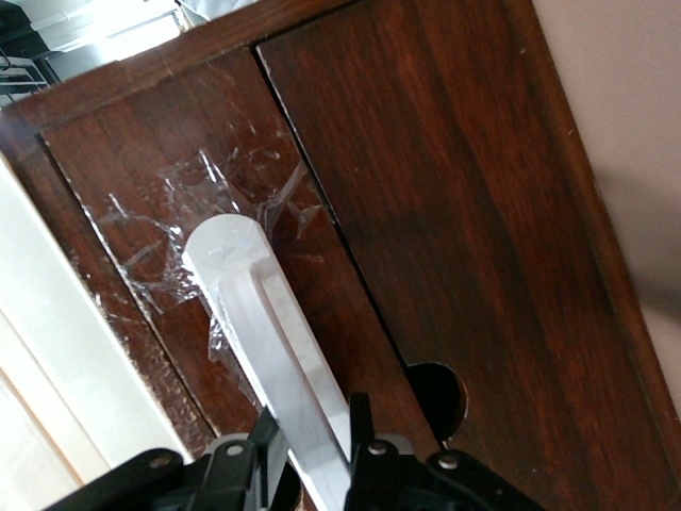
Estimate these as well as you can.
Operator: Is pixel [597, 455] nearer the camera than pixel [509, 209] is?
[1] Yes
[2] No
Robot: 2
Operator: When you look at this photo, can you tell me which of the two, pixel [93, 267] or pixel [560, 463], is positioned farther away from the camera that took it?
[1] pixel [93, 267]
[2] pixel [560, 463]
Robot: 2
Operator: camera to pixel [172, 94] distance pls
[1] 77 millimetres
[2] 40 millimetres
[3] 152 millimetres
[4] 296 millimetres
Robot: 3
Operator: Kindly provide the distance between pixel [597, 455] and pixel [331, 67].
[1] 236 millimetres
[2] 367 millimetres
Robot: 1
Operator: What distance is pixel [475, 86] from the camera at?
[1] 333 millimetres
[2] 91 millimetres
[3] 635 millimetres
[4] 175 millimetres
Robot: 4
